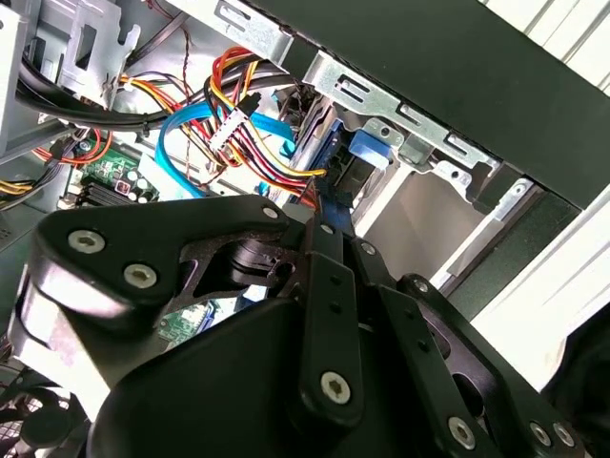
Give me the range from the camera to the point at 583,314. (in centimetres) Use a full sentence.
The camera sees the point at 583,314 at a depth of 39.7 cm.

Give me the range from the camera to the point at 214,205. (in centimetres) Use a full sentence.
The camera sees the point at 214,205 at a depth of 10.1 cm.

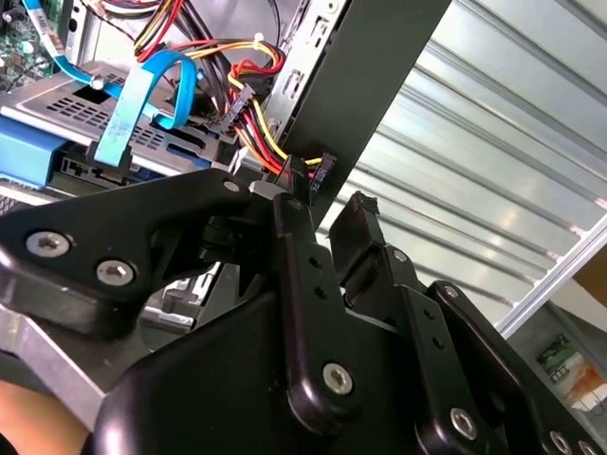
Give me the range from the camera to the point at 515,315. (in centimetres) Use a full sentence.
The camera sees the point at 515,315 at a depth of 50.9 cm.

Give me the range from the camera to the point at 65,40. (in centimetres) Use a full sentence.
The camera sees the point at 65,40 at a depth of 28.1 cm.

